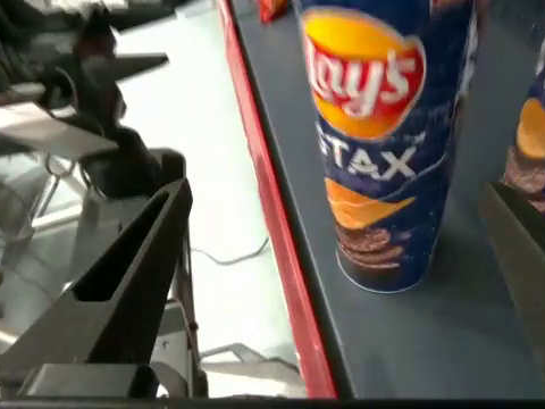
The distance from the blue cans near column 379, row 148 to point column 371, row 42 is 1.8 inches.
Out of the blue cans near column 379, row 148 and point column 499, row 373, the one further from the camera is point column 499, row 373.
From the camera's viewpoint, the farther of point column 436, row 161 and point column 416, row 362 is point column 416, row 362.
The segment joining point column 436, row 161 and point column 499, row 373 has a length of 5.6 inches.
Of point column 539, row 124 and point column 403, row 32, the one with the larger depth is point column 539, row 124.
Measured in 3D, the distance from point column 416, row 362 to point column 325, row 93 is 7.0 inches.
